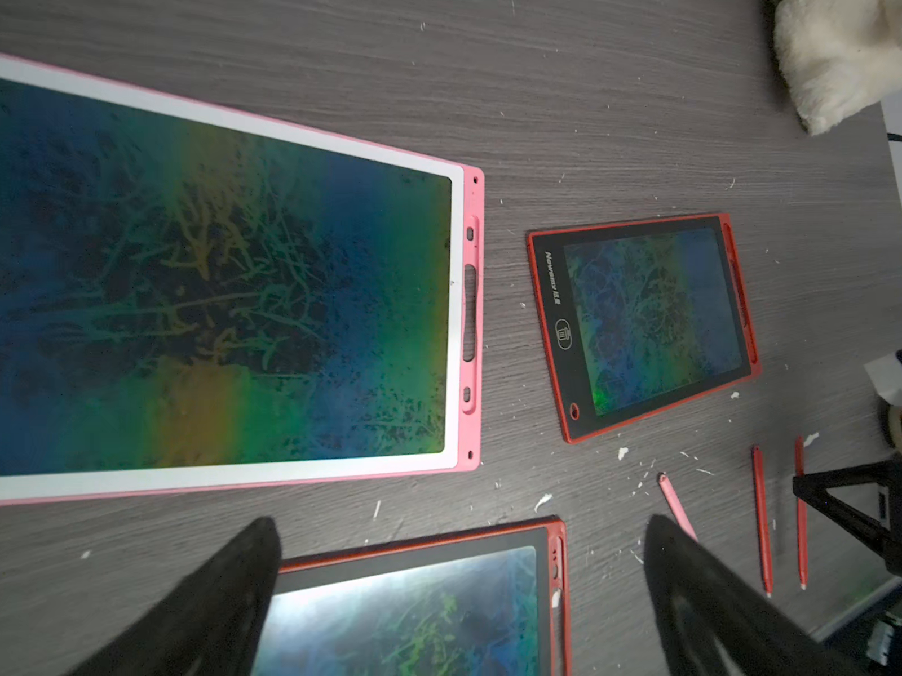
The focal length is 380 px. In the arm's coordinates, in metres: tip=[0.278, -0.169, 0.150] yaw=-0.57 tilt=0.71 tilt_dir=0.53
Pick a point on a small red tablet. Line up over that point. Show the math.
Small red tablet: at (641, 299)
Where the gripper would land: (365, 459)
Offset right in the image ≈ 0.214 m
Offset up in the image ≈ 0.103 m
Image right, in the arm's axes = (cos(yaw), sin(yaw)) = (cos(-0.57), sin(-0.57)) = (0.842, -0.540)
Image up, in the arm's axes = (-sin(yaw), cos(yaw)) = (0.540, 0.842)
Move = offset right · image right + offset up · image up = 0.214 · (0.842, -0.540) + 0.103 · (0.540, 0.842) = (0.236, -0.029) m
New position = tip + move = (0.278, -0.169) + (0.236, -0.029) = (0.514, -0.198) m
Length of the move = √(0.236² + (-0.029)²) = 0.238 m
Lined up before the move (within 0.02 m)? 0.238 ≥ 0.02, so no
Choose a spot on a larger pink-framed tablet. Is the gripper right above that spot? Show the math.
Larger pink-framed tablet: at (190, 313)
Where the gripper would land: (365, 459)
Offset right in the image ≈ -0.091 m
Offset up in the image ≈ 0.073 m
Image right, in the arm's axes = (cos(yaw), sin(yaw)) = (cos(-0.57), sin(-0.57)) = (0.842, -0.540)
Image up, in the arm's axes = (-sin(yaw), cos(yaw)) = (0.540, 0.842)
Move = offset right · image right + offset up · image up = -0.091 · (0.842, -0.540) + 0.073 · (0.540, 0.842) = (-0.037, 0.111) m
New position = tip + move = (0.278, -0.169) + (-0.037, 0.111) = (0.241, -0.058) m
Length of the move = √((-0.037)² + 0.111²) = 0.117 m
Lined up (within 0.02 m)? 0.117 ≥ 0.02, so no
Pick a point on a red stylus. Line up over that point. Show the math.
Red stylus: at (757, 456)
Where the gripper would land: (365, 459)
Offset right in the image ≈ 0.341 m
Offset up in the image ≈ -0.019 m
Image right, in the arm's axes = (cos(yaw), sin(yaw)) = (cos(-0.57), sin(-0.57)) = (0.842, -0.540)
Image up, in the arm's axes = (-sin(yaw), cos(yaw)) = (0.540, 0.842)
Move = offset right · image right + offset up · image up = 0.341 · (0.842, -0.540) + (-0.019) · (0.540, 0.842) = (0.277, -0.200) m
New position = tip + move = (0.278, -0.169) + (0.277, -0.200) = (0.555, -0.369) m
Length of the move = √(0.277² + (-0.200)²) = 0.342 m
Lined up before the move (within 0.02 m)? 0.342 ≥ 0.02, so no
